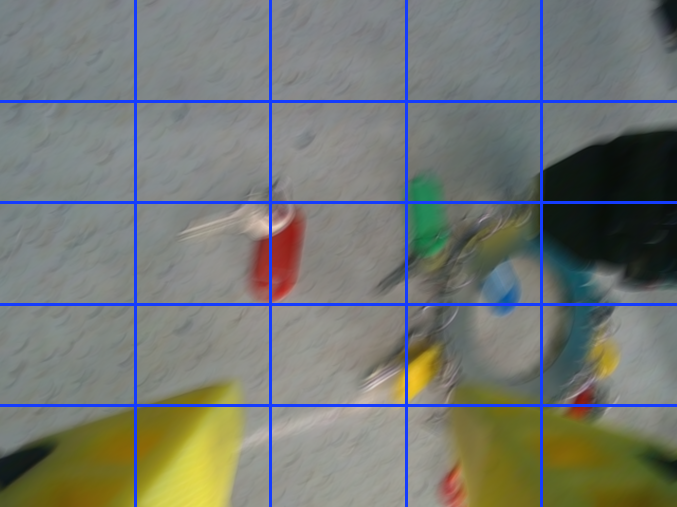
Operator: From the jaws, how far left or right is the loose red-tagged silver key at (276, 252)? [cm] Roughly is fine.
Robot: left 4 cm
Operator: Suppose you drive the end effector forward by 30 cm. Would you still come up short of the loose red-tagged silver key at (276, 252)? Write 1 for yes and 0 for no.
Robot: 0
